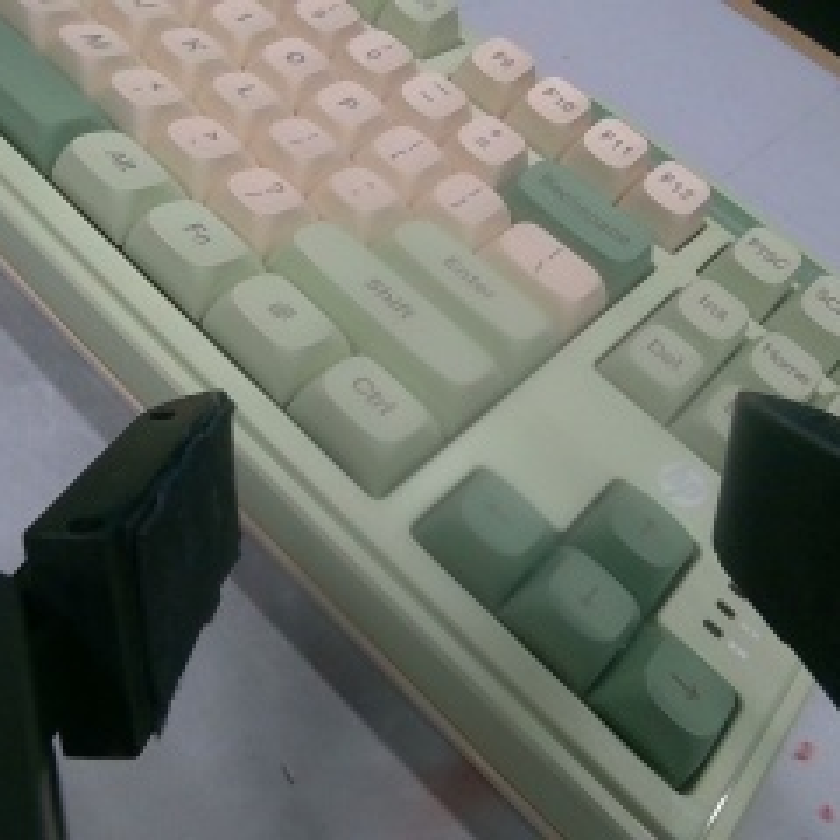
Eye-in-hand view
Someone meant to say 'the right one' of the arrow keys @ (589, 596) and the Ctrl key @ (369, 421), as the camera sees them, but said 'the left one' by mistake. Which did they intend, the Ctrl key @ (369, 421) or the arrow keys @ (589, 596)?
the arrow keys
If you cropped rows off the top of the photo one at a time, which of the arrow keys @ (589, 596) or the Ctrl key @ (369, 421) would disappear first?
the Ctrl key
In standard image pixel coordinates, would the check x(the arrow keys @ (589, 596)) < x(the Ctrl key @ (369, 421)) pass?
no
